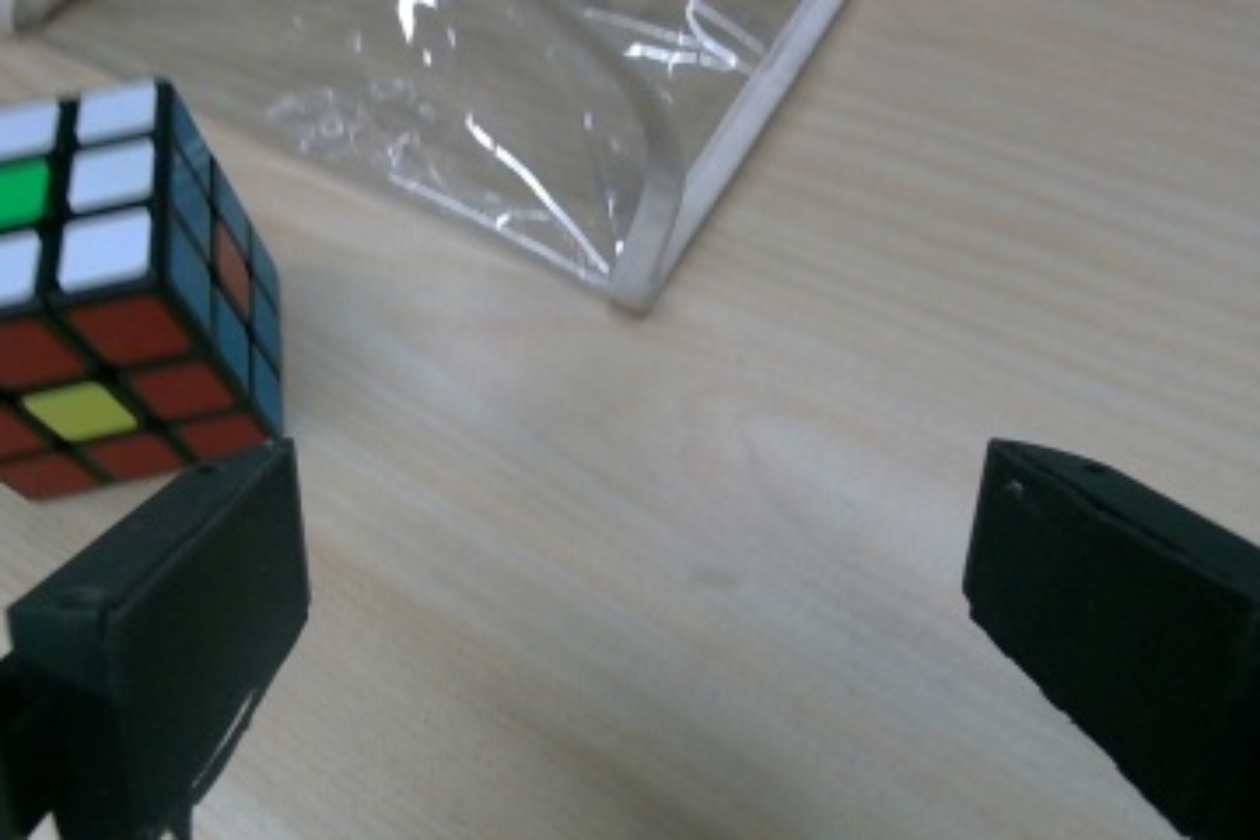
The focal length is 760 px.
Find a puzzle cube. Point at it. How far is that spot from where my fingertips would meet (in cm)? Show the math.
Where the fingertips would meet: at (629, 463), depth ≈ 11.2 cm
Puzzle cube: at (57, 323), depth ≈ 12.4 cm
Forward = object depth − fingertip depth = 12.4 − 11.2 = 1.2 cm
Right of the fingertips ≈ -9.3 cm
Down from the fingertips ≈ -2.2 cm
Straight-line distance = √(forward² + right² + down²) = √(1.2² + (-9.3)² + (-2.2)²) = 9.6 cm
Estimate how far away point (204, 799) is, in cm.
13.4
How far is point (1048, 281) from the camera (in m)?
0.19
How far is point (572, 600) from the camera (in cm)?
15.1
